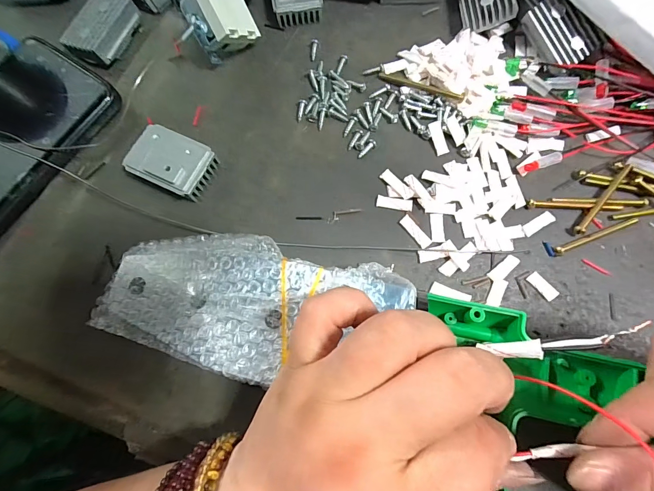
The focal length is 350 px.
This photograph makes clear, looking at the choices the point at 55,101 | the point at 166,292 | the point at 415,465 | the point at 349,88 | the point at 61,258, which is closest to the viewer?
the point at 415,465

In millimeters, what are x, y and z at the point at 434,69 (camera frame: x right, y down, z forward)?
(71, -115, 228)

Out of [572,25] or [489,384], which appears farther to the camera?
[572,25]

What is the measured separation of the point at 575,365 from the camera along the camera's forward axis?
0.165m

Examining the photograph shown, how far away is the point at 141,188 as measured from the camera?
21.7 centimetres

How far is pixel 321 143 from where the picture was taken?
225 millimetres

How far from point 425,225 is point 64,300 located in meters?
0.210

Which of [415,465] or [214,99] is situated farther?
[214,99]

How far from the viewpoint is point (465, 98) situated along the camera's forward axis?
0.730 feet

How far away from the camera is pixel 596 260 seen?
198 millimetres

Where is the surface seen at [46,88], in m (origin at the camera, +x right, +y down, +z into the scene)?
(-0.208, -0.117, 0.272)

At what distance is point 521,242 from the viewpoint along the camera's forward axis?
0.201m

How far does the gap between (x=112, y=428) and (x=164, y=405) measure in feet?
0.097

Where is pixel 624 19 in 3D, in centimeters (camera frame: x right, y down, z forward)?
(17.0, -12.9, 19.5)

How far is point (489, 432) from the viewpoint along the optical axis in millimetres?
113

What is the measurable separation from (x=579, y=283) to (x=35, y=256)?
308 mm

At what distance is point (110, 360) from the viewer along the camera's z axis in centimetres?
19.9

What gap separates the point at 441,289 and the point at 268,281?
0.096 meters

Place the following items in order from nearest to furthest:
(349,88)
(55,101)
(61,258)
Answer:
(61,258) → (349,88) → (55,101)

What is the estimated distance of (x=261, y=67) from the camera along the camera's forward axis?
0.240 m

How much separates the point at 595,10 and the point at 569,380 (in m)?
0.212

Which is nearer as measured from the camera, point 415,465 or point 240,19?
point 415,465

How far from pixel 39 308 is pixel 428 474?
218 mm
